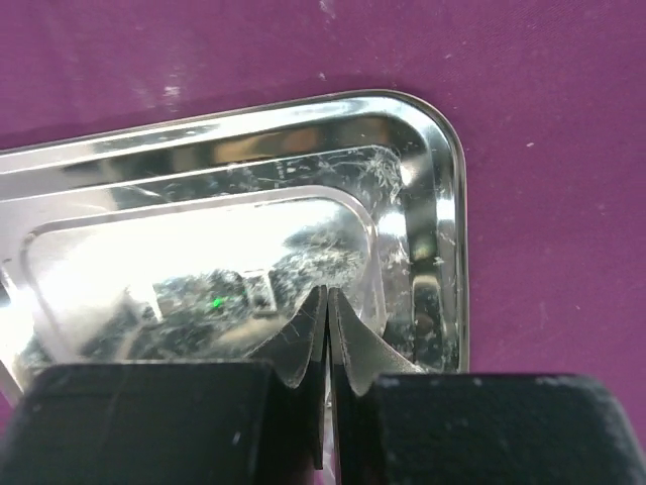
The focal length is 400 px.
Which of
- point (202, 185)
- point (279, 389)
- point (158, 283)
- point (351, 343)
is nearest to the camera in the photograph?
point (279, 389)

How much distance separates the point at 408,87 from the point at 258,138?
6.0 centimetres

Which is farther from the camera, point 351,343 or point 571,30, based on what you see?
point 571,30

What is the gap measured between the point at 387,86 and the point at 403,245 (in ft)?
0.212

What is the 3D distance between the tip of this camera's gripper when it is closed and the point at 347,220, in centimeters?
3.6

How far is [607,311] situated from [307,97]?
0.163 m

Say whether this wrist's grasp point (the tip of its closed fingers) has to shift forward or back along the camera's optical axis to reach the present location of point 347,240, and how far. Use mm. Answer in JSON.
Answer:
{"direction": "forward", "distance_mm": 23}

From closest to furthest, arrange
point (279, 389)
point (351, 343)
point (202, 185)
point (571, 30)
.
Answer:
point (279, 389) < point (351, 343) < point (571, 30) < point (202, 185)

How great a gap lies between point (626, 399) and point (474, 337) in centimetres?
8.9

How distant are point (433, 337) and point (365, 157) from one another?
93 mm

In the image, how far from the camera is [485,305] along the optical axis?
183mm

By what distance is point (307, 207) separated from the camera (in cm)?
16.7

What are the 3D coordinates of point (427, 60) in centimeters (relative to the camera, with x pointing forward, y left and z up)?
(14.0, -3.4, 6.7)

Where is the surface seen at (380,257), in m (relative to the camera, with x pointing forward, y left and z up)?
(0.175, -0.021, -0.004)

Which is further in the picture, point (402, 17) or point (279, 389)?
point (402, 17)

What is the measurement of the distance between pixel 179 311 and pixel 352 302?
86 millimetres

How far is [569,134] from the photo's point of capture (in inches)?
5.80

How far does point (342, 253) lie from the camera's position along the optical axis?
0.175 meters

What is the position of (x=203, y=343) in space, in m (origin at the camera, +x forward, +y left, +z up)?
(0.203, 0.065, -0.048)

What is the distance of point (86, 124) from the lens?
0.159 metres

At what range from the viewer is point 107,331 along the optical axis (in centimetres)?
20.4

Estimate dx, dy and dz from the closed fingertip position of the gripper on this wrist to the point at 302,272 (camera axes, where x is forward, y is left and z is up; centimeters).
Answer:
(3.2, 1.2, 0.7)

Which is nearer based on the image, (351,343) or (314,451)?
(314,451)

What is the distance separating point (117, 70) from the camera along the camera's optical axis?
14.9 centimetres

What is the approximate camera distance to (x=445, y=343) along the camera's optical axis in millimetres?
192

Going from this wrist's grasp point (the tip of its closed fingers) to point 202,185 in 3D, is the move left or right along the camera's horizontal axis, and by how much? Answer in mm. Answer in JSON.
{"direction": "left", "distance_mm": 52}

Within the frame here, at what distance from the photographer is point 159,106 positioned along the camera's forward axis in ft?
0.504
